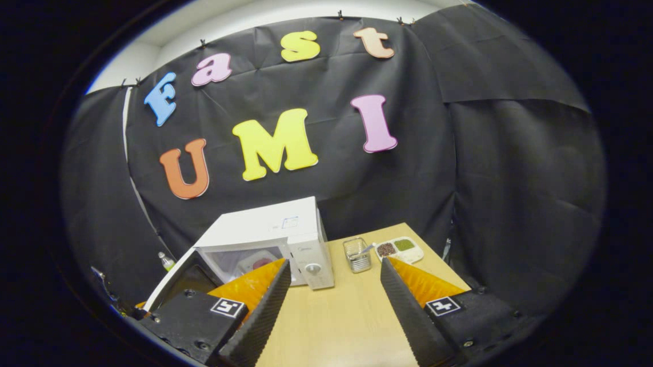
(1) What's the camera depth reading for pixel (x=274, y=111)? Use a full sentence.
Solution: Pixel (x=274, y=111) has a depth from the camera of 75.6 cm.
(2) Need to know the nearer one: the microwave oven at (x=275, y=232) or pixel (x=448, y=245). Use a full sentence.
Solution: Looking at the microwave oven at (x=275, y=232) and pixel (x=448, y=245), the camera sits closer to the microwave oven at (x=275, y=232).
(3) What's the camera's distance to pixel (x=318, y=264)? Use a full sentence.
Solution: From where the picture was taken, pixel (x=318, y=264) is about 45.6 cm away.
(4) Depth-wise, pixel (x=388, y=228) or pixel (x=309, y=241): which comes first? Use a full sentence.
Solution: Of pixel (x=309, y=241) and pixel (x=388, y=228), the one nearer the lens is pixel (x=309, y=241).
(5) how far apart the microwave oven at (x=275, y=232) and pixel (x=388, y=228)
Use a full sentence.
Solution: Between the microwave oven at (x=275, y=232) and pixel (x=388, y=228), the distance is 55.3 cm.
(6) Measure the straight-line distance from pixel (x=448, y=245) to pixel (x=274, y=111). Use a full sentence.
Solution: Pixel (x=448, y=245) and pixel (x=274, y=111) are 148.8 cm apart.
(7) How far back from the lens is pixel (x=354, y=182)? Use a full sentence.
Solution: Pixel (x=354, y=182) lies at roughly 85.1 cm from the camera.
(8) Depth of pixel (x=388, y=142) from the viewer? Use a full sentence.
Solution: From the viewpoint of this photo, pixel (x=388, y=142) is 81.0 cm away.
